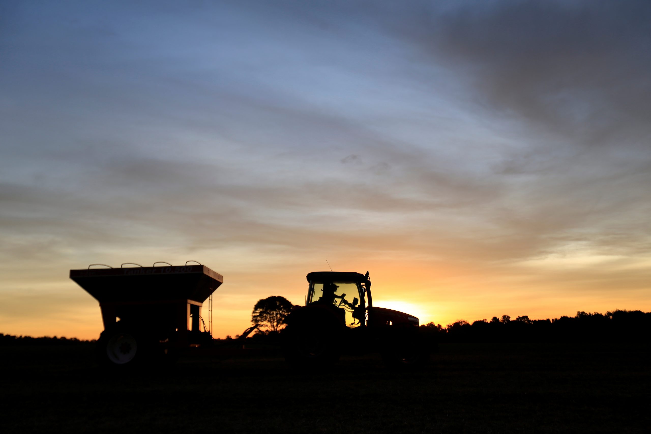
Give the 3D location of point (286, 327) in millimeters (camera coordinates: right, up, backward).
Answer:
(-1073, -3008, -14164)

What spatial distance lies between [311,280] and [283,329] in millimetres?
1520

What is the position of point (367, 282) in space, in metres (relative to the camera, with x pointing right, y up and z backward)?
(1.16, -1.80, -14.30)

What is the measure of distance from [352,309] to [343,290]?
574 millimetres

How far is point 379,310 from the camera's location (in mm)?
14492

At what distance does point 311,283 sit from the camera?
14.5 m

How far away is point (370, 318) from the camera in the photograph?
14.2m

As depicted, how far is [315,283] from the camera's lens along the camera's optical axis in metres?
14.4

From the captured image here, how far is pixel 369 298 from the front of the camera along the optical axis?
46.9 ft

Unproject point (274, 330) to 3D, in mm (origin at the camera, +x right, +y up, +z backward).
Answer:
(-1817, -4031, -18391)

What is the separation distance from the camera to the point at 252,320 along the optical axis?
21.3 metres

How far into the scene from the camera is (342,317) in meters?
14.0

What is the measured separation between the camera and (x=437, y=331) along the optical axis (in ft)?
46.6

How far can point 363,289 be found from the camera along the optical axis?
1430 centimetres

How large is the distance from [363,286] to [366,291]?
169 mm
